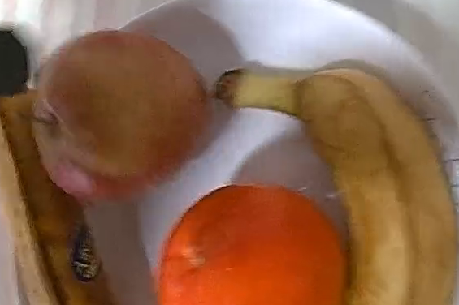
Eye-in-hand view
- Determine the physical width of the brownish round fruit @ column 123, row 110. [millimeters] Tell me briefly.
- About 63 millimetres.
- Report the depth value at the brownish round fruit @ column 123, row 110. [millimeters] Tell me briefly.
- 156 millimetres.
